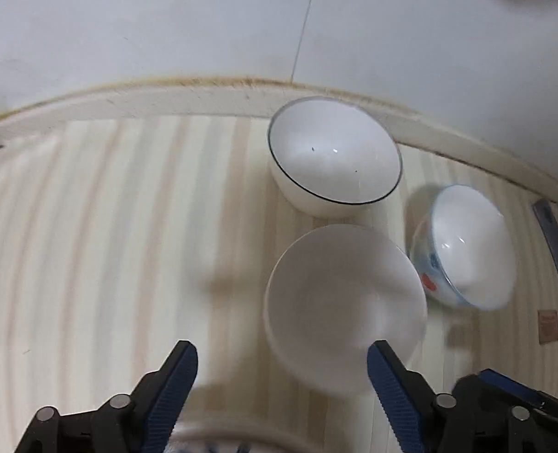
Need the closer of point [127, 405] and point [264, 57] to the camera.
point [127, 405]

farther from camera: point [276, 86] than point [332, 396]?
Yes

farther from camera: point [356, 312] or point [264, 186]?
point [264, 186]

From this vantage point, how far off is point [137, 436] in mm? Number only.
54

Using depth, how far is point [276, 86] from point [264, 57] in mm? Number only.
37

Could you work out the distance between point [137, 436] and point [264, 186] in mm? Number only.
230

